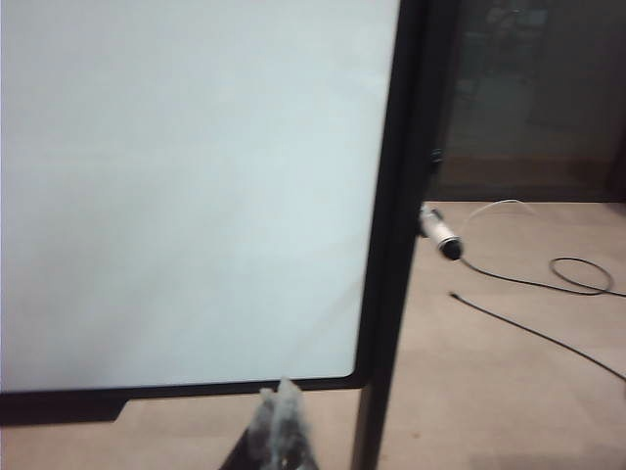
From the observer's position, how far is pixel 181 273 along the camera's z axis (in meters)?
0.361

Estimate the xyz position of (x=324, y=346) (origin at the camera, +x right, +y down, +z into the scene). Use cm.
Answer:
(0.5, 10.3, 40.8)

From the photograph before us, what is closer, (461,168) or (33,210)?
(33,210)

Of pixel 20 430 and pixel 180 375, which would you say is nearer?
pixel 180 375

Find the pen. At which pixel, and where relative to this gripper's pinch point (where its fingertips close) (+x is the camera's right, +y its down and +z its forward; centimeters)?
[440,235], offset (9.7, -3.6, 22.4)

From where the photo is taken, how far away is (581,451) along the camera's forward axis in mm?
1155

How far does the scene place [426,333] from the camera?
5.057ft

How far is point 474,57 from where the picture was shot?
2.286m

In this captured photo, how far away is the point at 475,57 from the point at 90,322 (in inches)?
93.19

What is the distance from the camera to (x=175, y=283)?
0.364 meters

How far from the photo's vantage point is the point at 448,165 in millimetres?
2556

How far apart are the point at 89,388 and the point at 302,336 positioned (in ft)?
0.648

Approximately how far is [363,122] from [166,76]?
13.6 cm

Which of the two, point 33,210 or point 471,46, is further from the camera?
point 471,46

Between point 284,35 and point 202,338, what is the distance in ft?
0.835

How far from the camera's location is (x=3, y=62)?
0.924 ft

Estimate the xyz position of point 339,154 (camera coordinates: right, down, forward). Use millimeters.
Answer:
(16, -59, 328)

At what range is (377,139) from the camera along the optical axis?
0.325 meters
